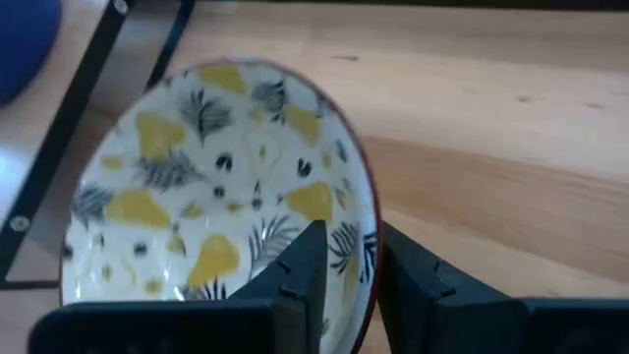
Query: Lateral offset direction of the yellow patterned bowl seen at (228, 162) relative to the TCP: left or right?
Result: Hmm, left.
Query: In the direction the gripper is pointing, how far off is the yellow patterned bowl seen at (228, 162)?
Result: Close to 0.019 m.
